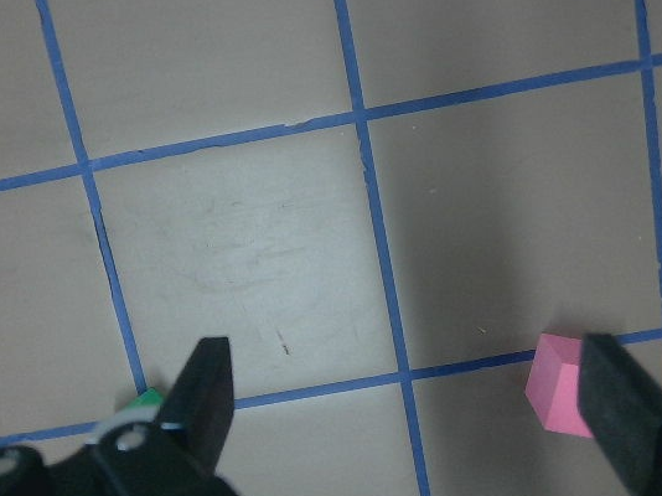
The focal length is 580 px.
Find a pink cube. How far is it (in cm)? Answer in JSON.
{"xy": [562, 388], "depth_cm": 45.5}
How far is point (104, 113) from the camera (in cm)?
47.9
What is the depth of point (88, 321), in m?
0.51
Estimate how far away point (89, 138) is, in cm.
48.3
